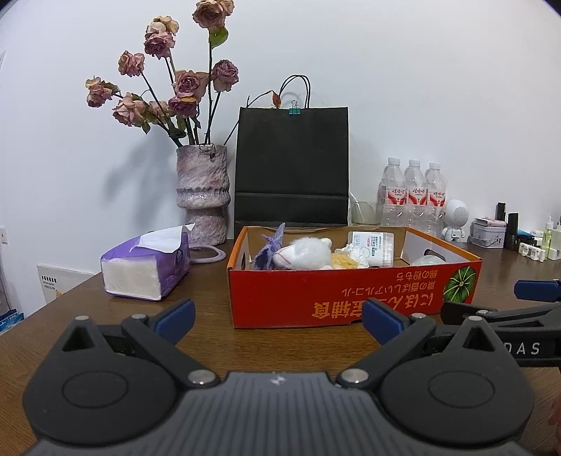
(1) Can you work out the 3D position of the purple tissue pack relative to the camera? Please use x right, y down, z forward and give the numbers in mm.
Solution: (-176, 41, 312)
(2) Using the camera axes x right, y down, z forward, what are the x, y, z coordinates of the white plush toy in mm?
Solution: (29, 18, 264)
